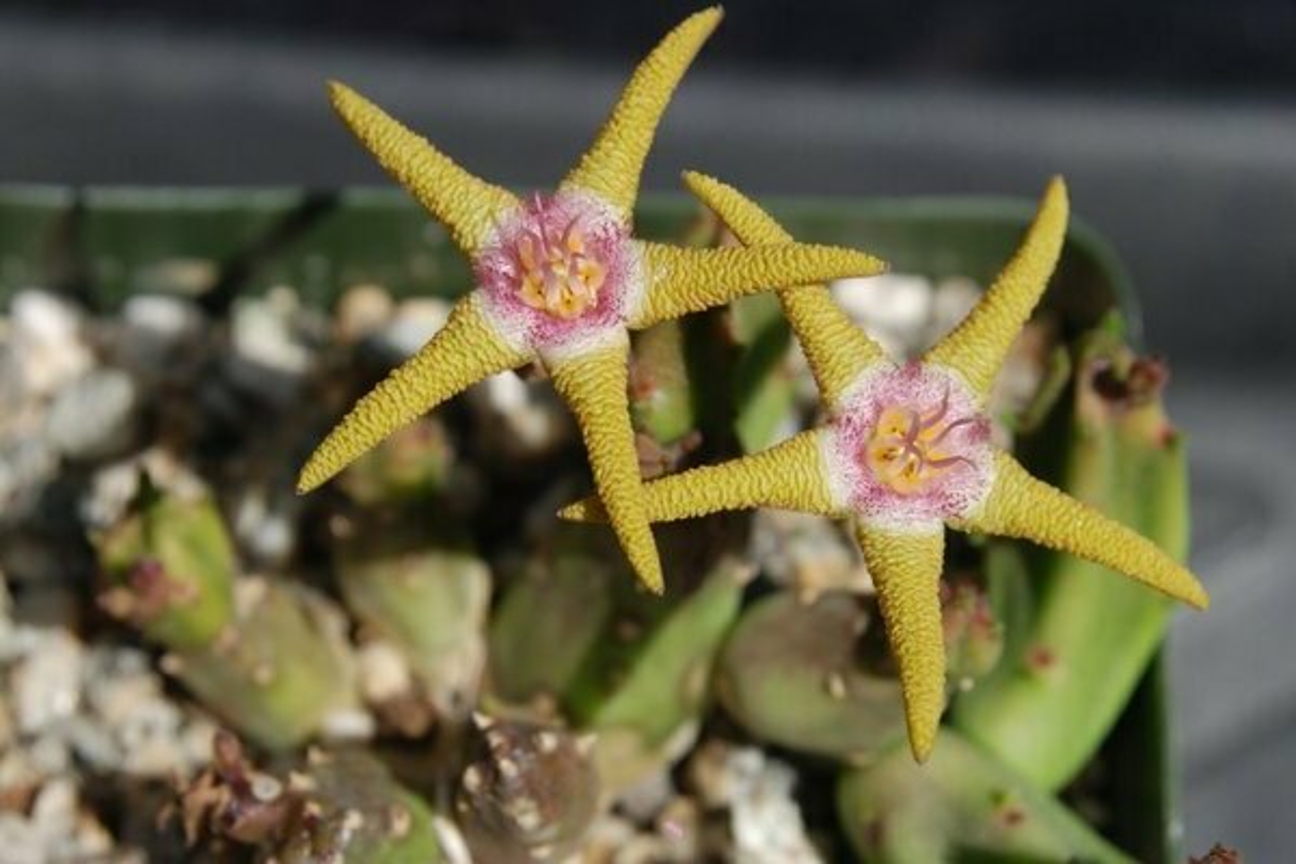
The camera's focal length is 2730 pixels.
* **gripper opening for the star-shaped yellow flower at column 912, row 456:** 3.3 centimetres.
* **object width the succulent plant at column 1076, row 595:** 1.0 centimetres.
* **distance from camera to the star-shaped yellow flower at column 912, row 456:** 13.6 centimetres.
